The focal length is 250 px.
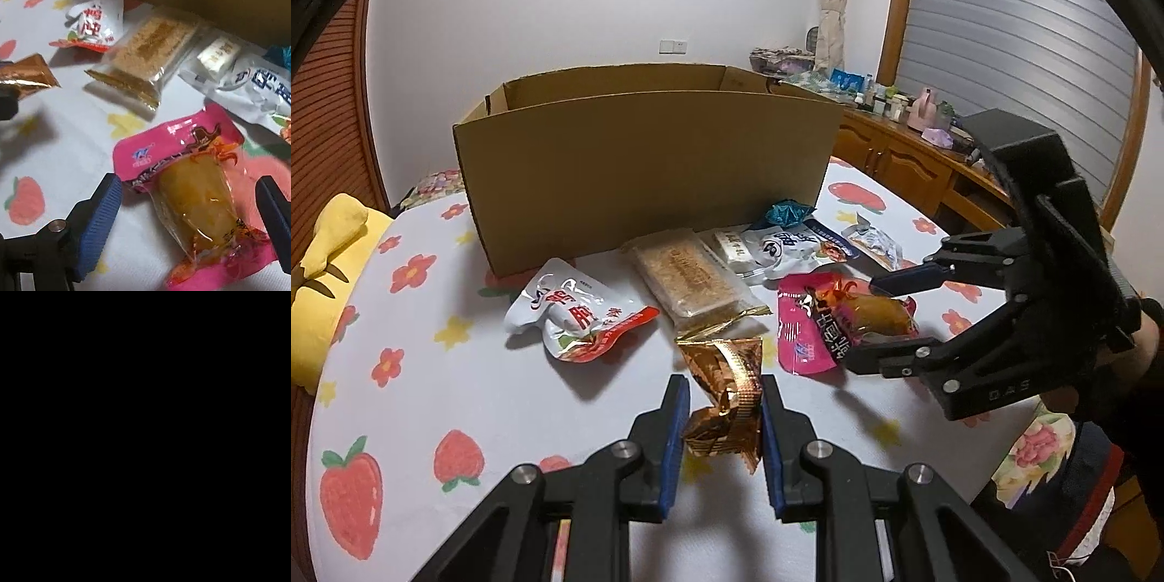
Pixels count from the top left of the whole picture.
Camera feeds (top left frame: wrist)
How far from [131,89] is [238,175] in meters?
0.092

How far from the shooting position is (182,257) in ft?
0.414

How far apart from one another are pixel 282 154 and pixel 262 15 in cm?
11.0

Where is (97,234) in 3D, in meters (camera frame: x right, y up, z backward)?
(-0.020, -0.035, -0.091)

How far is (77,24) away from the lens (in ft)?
0.692

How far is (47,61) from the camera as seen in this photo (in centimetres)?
21.2

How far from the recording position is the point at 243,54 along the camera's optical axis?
0.572ft

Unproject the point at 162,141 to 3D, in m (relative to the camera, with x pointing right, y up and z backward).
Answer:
(0.010, 0.003, -0.149)

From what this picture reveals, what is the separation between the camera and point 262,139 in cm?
14.9

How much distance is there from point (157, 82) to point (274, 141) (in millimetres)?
89

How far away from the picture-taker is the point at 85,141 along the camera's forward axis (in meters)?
0.167

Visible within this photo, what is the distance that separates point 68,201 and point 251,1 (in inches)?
7.72

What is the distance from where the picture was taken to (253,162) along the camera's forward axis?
0.144 meters

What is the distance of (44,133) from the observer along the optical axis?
0.175 metres

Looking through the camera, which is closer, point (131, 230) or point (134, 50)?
point (131, 230)

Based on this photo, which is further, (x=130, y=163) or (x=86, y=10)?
(x=86, y=10)

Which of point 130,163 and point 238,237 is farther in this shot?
point 130,163
